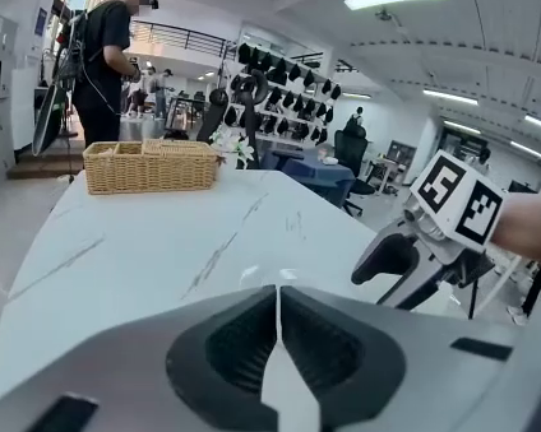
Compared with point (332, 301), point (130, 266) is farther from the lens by 0.14 m.
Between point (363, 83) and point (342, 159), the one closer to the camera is point (342, 159).
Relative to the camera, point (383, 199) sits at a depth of 3.44 m.
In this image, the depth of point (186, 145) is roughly 0.47 m.
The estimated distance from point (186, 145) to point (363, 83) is 5.68 m.
